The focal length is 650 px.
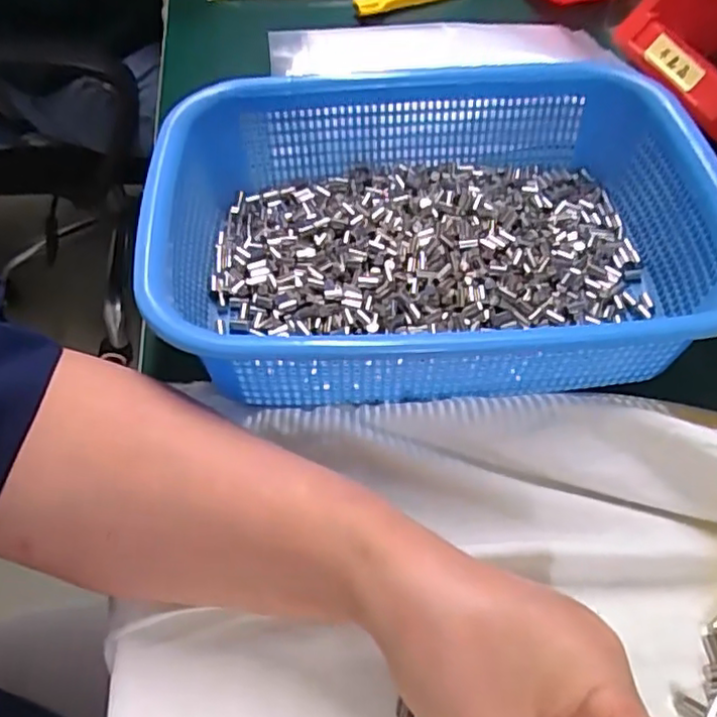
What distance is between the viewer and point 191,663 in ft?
0.87

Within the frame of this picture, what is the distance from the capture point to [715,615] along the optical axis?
10.48 inches

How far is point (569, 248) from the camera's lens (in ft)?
1.24

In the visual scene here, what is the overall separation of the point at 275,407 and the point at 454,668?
16.3 centimetres

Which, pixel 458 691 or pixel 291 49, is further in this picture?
pixel 291 49

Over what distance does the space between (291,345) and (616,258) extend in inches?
8.75

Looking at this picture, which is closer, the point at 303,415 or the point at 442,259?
the point at 303,415

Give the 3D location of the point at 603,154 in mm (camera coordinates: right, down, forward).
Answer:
(155, -129, 412)

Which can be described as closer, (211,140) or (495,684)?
(495,684)

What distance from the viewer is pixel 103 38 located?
0.89 meters

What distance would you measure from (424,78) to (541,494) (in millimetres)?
255

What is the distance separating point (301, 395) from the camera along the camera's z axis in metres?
0.32

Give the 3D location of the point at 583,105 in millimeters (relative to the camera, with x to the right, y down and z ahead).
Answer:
(136, -152, 394)

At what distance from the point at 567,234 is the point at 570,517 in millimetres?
177

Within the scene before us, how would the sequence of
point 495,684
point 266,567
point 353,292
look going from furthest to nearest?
1. point 353,292
2. point 266,567
3. point 495,684

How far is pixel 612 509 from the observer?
0.28 m

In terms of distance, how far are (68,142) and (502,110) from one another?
2.732 ft

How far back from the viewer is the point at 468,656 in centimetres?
19.8

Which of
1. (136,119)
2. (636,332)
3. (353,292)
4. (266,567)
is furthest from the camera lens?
(136,119)

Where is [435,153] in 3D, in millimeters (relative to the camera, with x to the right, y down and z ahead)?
(49, -131, 422)

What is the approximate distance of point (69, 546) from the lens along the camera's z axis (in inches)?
10.06

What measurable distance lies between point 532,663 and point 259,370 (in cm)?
16.7

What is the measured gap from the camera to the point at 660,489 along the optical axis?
27.8 centimetres
